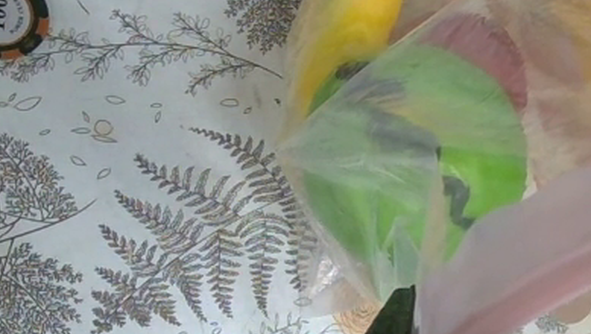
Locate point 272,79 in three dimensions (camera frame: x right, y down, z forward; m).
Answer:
(-0.009, -0.043, 0.339)

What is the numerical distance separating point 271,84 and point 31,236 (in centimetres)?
13.2

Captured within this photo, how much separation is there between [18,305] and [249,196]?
11.7 centimetres

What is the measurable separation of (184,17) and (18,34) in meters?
0.070

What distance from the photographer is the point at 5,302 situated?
0.330m

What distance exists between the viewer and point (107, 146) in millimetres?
331

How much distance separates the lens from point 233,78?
13.24 inches

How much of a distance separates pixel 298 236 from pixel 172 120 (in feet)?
0.275

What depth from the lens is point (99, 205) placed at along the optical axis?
0.333 m

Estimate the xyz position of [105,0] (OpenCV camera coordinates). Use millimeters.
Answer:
(-83, -75, 326)

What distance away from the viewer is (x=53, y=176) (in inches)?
12.96

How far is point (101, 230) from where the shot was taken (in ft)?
1.094

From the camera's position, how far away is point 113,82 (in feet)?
1.081

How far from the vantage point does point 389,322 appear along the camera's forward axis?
11.7 centimetres

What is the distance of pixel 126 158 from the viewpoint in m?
0.333

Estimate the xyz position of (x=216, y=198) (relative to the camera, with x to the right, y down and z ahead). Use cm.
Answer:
(-3.7, 1.6, 33.9)

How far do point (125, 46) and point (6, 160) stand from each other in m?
0.074
